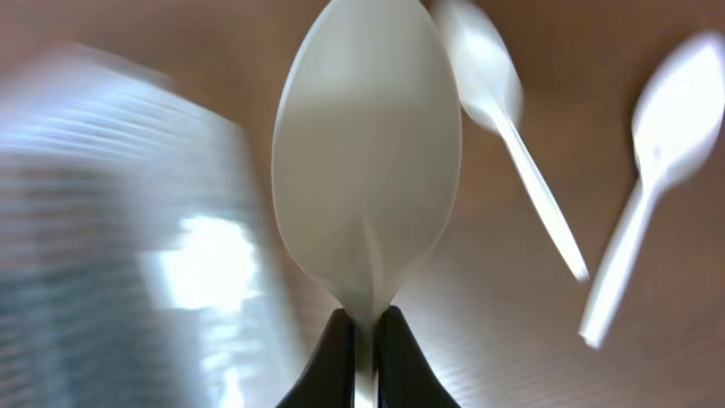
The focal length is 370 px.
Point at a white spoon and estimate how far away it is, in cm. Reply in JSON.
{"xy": [677, 113], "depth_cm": 20.0}
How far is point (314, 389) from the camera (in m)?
0.057
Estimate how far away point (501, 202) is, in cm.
22.6
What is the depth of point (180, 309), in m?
0.274
